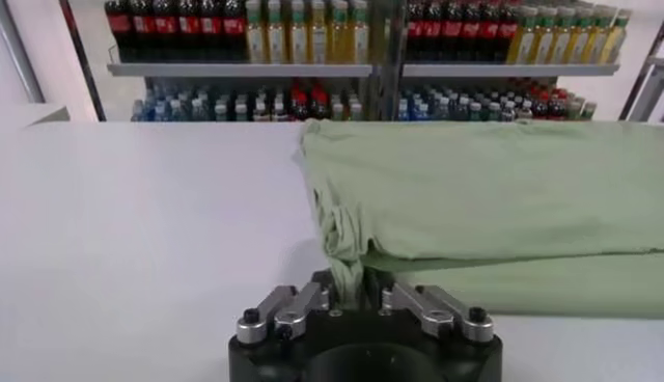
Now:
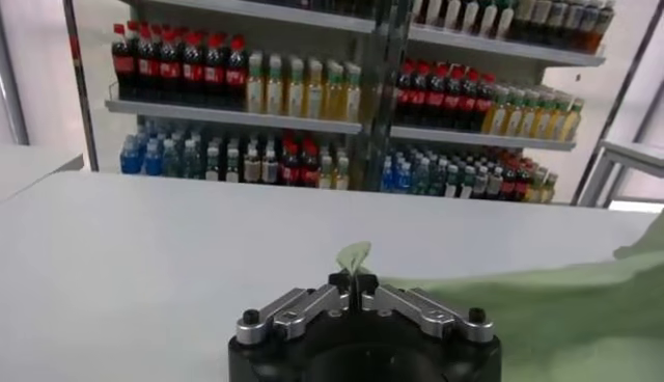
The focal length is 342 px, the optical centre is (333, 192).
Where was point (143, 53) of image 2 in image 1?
[136, 9]
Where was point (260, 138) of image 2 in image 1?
[269, 92]
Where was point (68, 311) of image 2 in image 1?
[23, 253]
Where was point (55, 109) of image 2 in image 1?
[70, 83]
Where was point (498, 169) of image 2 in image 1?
[527, 103]
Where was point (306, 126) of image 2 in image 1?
[313, 72]
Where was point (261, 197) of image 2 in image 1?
[246, 136]
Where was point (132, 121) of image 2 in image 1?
[140, 86]
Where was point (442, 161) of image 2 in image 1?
[463, 99]
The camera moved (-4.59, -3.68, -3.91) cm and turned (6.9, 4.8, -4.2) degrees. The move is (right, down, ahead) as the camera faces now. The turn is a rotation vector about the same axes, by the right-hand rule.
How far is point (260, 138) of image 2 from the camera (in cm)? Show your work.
Match in image 1: (269, 92)
Lens distortion: small
Corrected for the turn = (269, 92) rotated by (-6.9, -4.8, 4.2) degrees = (247, 129)
Parallax in x = 247 - 260 = -13 px
Pixels from centre = 247 - 333 = -86 px
Depth = (focal length · move right - pixels from centre · move ahead) / parallax = (342 · (-4.59) - (-86) · (-3.91)) / (-13) = (-1569.78 - 336.26) / (-13) = -1906.04 / (-13) = 146.6 cm
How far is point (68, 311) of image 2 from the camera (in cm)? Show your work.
Match in image 1: (23, 253)
Lens distortion: small
Corrected for the turn = (23, 253) rotated by (-6.9, -4.8, 4.2) degrees = (-49, 277)
Parallax in x = -49 - 68 = -117 px
Pixels from centre = -49 - 333 = -382 px
Depth = (focal length · move right - pixels from centre · move ahead) / parallax = (342 · (-4.59) - (-382) · (-3.91)) / (-117) = (-1569.78 - 1493.62) / (-117) = -3063.4 / (-117) = 26.2 cm
